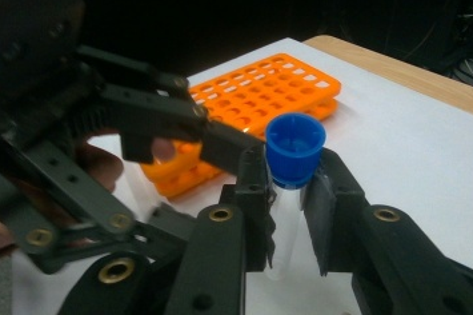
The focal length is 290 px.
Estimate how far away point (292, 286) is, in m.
0.23
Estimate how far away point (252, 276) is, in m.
0.23
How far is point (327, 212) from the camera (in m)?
0.07
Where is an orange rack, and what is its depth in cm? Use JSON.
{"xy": [276, 86], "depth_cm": 35.5}
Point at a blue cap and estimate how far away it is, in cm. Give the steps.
Pixel: (295, 130)
Endpoints: (295, 114), (295, 187)
Size in the image = 187 − 114 = 73 px
Physical size ≈ 1.9 cm
Distance from the camera = focal length × physical size / size in the image = 290 × 1.9 / 73 = 7.5 cm
